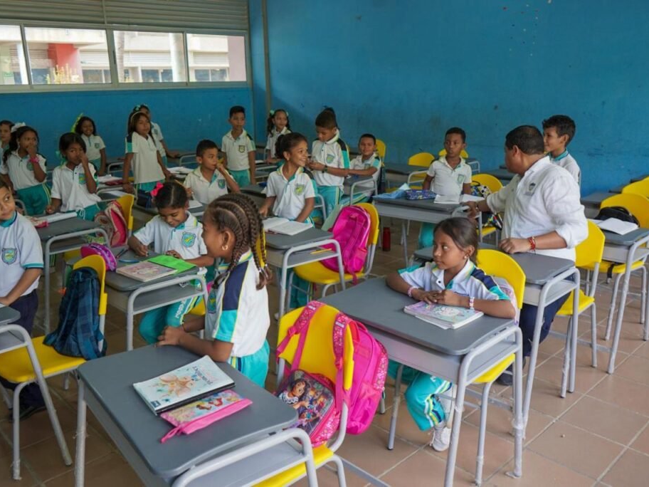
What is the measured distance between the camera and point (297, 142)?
12.2 feet

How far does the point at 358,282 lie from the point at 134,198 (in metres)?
1.84

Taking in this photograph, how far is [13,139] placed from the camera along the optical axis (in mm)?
5162

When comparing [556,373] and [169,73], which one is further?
[169,73]

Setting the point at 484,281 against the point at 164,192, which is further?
the point at 164,192

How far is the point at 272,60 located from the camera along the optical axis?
9114 millimetres

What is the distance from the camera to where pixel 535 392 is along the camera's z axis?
9.28ft

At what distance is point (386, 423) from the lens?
8.51 ft

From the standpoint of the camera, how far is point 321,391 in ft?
5.70

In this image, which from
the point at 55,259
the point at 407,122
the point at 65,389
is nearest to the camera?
the point at 65,389

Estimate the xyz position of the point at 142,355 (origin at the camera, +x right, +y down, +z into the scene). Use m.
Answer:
(-0.54, 0.33, 1.70)

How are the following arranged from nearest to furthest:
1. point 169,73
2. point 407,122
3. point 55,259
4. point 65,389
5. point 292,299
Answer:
point 65,389, point 292,299, point 55,259, point 407,122, point 169,73

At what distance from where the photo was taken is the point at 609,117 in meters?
5.61

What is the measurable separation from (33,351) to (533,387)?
89.6 inches

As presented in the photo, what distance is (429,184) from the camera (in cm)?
473

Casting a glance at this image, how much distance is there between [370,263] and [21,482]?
83.4 inches

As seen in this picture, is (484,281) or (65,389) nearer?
(484,281)

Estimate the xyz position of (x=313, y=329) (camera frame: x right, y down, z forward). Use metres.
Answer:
(-0.03, 0.27, 1.78)

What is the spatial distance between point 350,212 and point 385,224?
3.01 metres

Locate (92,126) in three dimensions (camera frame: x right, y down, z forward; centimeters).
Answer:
(-274, -138, 678)

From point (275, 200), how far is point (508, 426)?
2052 mm

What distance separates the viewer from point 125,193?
4.98m

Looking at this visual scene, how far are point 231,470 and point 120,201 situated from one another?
2.83 meters
